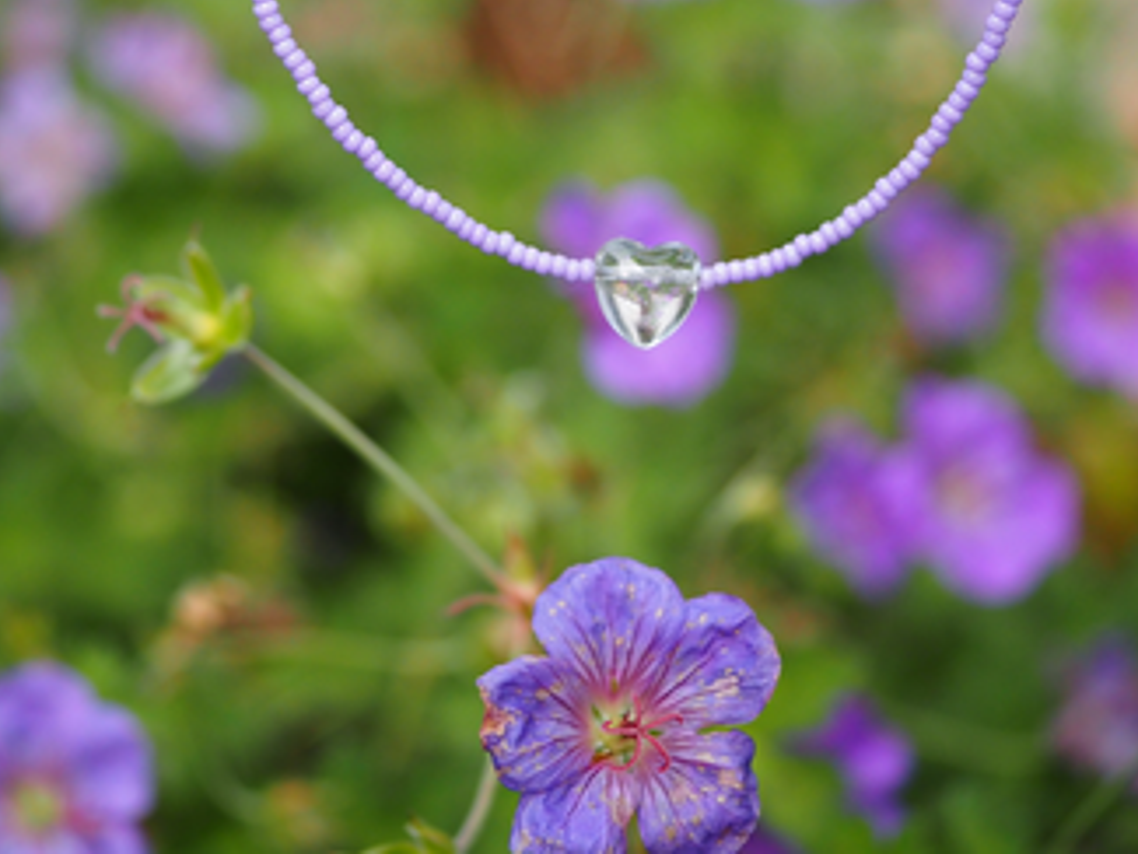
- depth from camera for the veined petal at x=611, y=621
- 21.9 centimeters
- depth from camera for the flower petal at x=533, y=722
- 21.8 centimeters
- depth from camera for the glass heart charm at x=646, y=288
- 23.1 centimeters
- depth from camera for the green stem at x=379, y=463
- 24.5 centimeters
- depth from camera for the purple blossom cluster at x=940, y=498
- 36.3 centimeters
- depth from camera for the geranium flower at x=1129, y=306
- 43.6 centimeters
